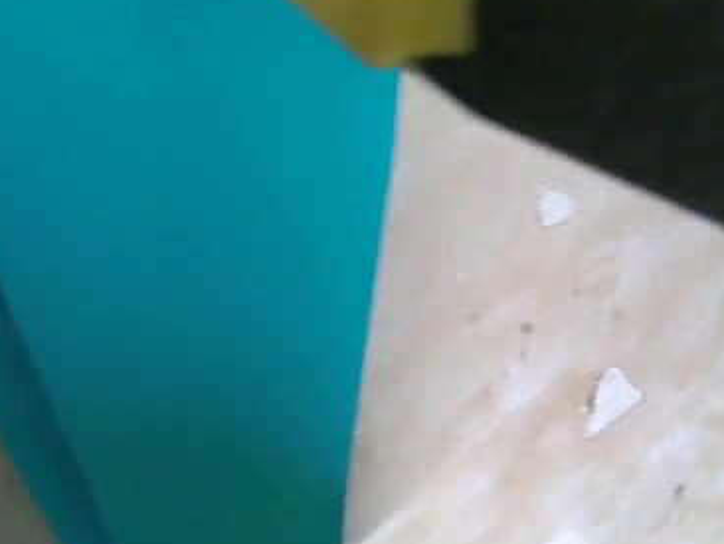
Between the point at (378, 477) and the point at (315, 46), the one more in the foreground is the point at (315, 46).
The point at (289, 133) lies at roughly 0.077 meters from the camera.
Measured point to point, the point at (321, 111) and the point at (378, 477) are 0.048 meters apart.
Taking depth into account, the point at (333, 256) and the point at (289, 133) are 0.014 meters apart.
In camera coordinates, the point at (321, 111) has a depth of 0.079 meters.
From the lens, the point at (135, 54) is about 0.067 meters away.
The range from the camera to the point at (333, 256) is 0.084 meters.
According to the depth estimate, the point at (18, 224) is 0.065 meters from the camera.
